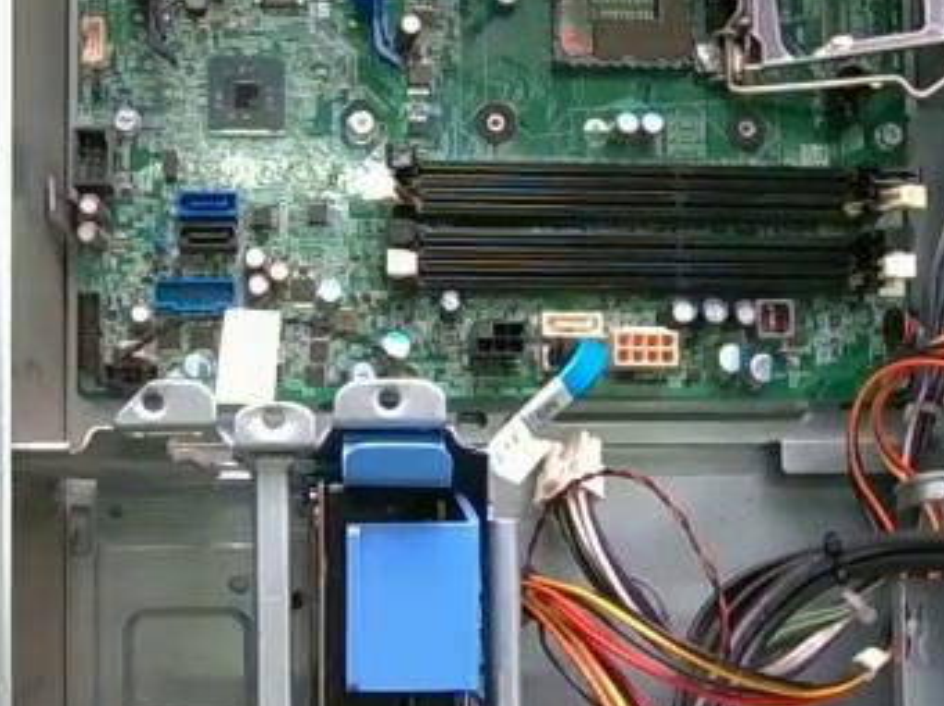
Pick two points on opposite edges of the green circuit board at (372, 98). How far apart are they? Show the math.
Physical size ≈ 24.2 cm
Endpoints: (76, 98), (898, 98)
Apparent size = 898 − 76 = 822 px
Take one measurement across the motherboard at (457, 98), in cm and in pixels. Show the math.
Physical size ≈ 24.4 cm
Endpoints: (76, 98), (903, 98)
Apparent size = 903 − 76 = 827 px
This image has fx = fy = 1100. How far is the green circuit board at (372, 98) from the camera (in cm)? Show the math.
Distance from the camera = focal length × physical size / apparent size = 1100 × 24.2 / 822 = 32.4 cm
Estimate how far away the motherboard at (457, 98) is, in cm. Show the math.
Distance from the camera = focal length × physical size / apparent size = 1100 × 24.4 / 827 = 32.5 cm
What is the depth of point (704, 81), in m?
0.32
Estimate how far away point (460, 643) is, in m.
0.17
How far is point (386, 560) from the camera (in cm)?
17.0
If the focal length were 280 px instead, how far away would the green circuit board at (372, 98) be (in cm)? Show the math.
Distance from the camera = focal length × physical size / apparent size = 280 × 24.2 / 822 = 8.2 cm
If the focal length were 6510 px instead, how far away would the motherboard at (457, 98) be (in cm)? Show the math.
Distance from the camera = focal length × physical size / apparent size = 6510 × 24.4 / 827 = 192.1 cm
